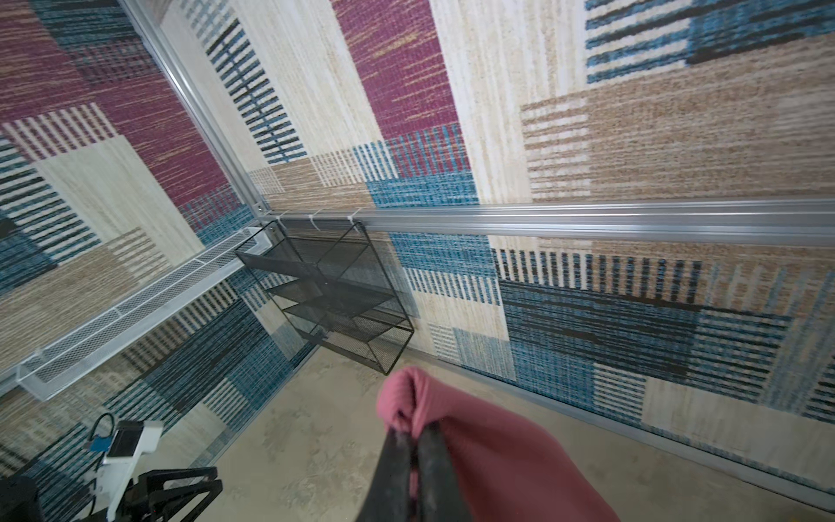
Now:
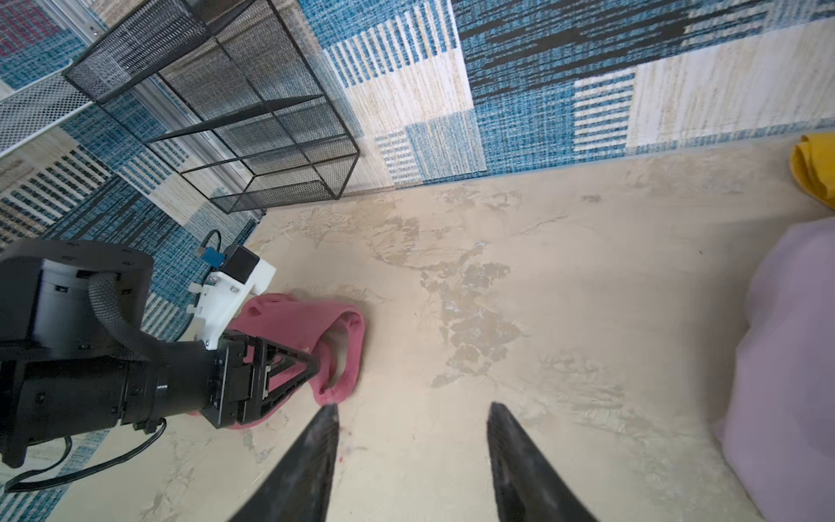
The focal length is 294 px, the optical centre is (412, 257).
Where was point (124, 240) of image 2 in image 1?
[229, 346]
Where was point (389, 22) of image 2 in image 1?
[452, 274]
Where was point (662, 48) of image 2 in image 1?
[669, 375]
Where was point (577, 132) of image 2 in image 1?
[596, 393]
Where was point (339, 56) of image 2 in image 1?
[412, 274]
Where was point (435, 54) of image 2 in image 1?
[483, 302]
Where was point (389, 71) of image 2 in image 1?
[447, 295]
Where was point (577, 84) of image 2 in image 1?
[596, 365]
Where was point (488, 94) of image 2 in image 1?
[522, 339]
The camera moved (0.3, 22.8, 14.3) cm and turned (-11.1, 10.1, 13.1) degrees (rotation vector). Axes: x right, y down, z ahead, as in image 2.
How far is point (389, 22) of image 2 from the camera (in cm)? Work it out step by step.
Match in image 1: (452, 274)
Lens distortion: small, but non-square pixels can throw off triangulation
Estimated depth ≈ 41.5 cm
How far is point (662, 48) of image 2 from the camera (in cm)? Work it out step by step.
Match in image 1: (669, 375)
Lens distortion: small, but non-square pixels can throw off triangulation
Estimated depth ≈ 35.3 cm
